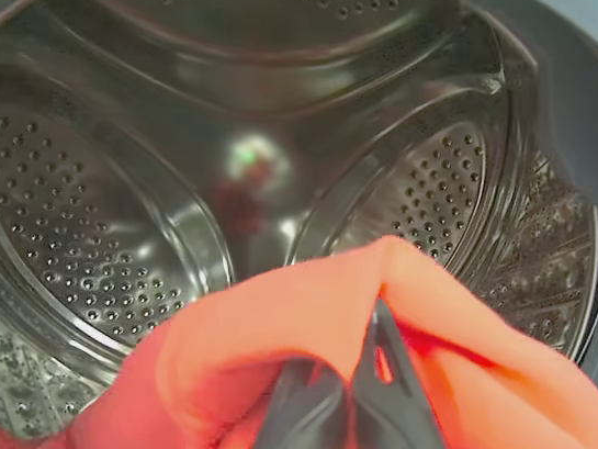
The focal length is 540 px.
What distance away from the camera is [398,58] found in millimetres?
401

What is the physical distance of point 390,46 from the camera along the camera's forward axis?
0.39m

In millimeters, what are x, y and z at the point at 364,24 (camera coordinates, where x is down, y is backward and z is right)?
(-143, -382, 47)

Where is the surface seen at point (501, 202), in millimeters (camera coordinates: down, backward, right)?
(-19, -472, 184)

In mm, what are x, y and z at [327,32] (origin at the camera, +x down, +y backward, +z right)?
(-138, -385, 20)

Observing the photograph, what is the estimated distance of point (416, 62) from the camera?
0.40 metres

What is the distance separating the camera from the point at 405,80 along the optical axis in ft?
1.35

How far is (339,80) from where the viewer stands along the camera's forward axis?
409 mm

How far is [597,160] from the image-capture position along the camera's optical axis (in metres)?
0.18

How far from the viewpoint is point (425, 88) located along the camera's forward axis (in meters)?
0.42

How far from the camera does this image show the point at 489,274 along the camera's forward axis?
485 millimetres

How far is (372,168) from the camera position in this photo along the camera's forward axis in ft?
1.52
